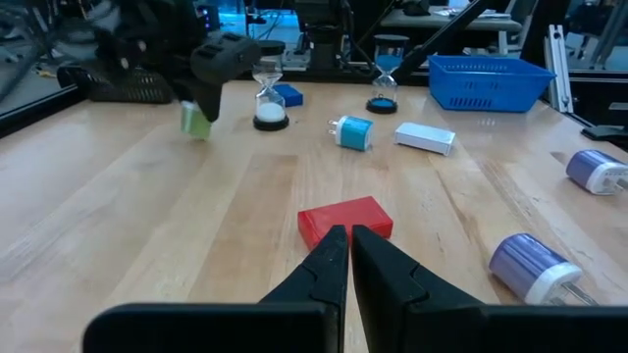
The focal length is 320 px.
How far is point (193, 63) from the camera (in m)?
0.256
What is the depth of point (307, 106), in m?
0.470
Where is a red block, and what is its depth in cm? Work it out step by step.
Location: (360, 211)
Edge pixels: (299, 228), (388, 216)
Span in pixels = sqrt((388 - 299)**2 + (228 - 216)**2) = 90 px
Real span ~ 6.5 cm
Depth = focal length * real span / span in pixels = 320 * 6.5 / 90 = 23.1 cm
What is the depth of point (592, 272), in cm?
20.9
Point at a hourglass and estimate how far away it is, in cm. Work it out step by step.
Location: (389, 42)
Edge pixels: (382, 113), (392, 35)
Span in pixels = sqrt((392 - 382)**2 + (113 - 35)**2) = 79 px
Real span ~ 10.1 cm
Depth = focal length * real span / span in pixels = 320 * 10.1 / 79 = 40.9 cm
